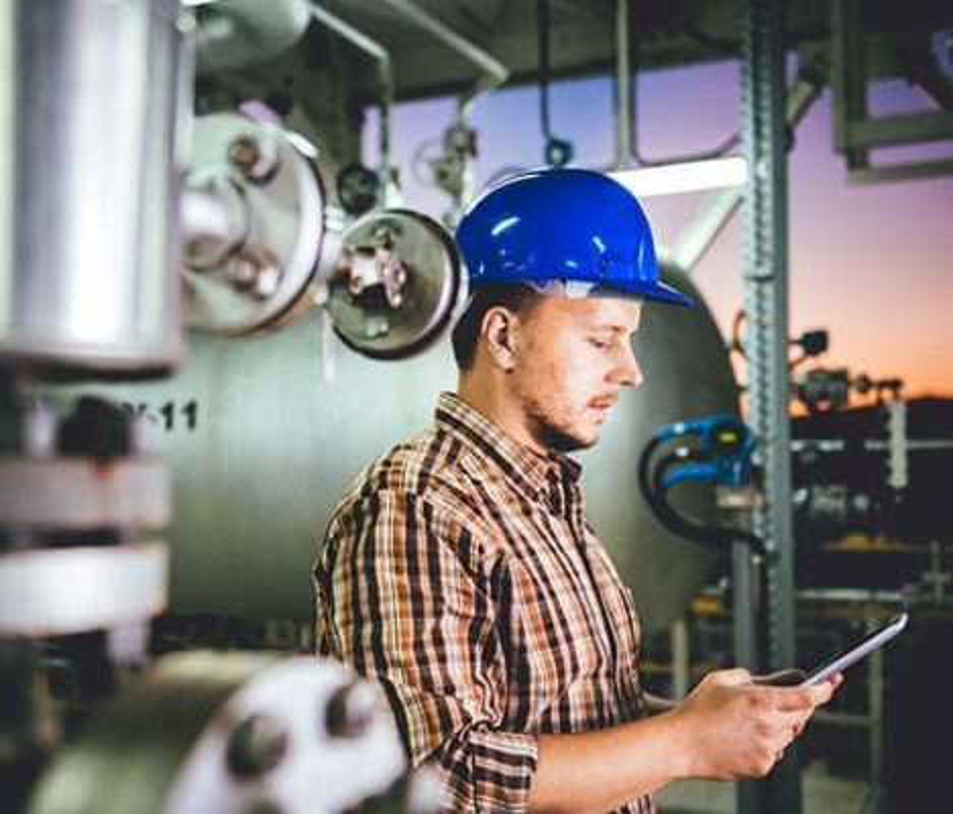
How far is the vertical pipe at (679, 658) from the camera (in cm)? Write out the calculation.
Opposite edges: (679, 618), (680, 699)
Physical span ≈ 30.0 cm
Apparent span = √((680 − 679)² + (699 − 618)²) = 81 px
Focal length ≈ 1200 px
Distance = focal length × physical span / apparent span = 1200 × 30.0 / 81 = 444.4 cm
